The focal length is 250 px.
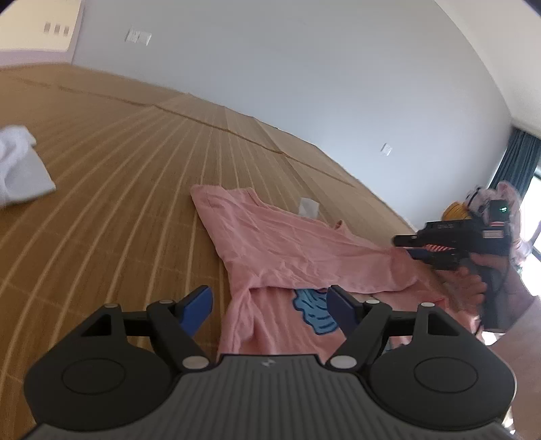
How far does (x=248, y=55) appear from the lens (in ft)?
4.441

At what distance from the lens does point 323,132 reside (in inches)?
67.00

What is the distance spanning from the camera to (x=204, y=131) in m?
0.601

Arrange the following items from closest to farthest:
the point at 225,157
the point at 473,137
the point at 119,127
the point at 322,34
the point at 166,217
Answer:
the point at 166,217
the point at 119,127
the point at 225,157
the point at 322,34
the point at 473,137

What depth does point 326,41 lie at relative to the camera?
135.1 centimetres

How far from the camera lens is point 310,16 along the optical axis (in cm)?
124.3

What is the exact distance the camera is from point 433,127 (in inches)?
70.53

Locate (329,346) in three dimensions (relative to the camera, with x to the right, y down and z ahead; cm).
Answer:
(4.5, 9.0, 17.4)

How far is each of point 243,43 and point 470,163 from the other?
2532 mm

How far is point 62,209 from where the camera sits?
166 mm

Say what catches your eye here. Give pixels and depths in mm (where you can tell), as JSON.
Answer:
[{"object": "crumpled white cloth", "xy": [20, 162]}, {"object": "pink T-shirt", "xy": [287, 250], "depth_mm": 265}, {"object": "tan bamboo mat", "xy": [118, 169], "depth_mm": 263}]

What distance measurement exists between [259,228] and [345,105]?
5.561ft

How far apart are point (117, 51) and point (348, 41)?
1.597 metres

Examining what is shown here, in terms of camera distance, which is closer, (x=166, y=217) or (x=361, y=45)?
(x=166, y=217)

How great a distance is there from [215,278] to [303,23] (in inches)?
70.07

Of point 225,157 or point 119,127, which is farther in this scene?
point 225,157

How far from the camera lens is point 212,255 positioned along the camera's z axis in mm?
219

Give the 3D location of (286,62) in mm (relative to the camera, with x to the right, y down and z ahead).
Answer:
(109, -1082, 1412)
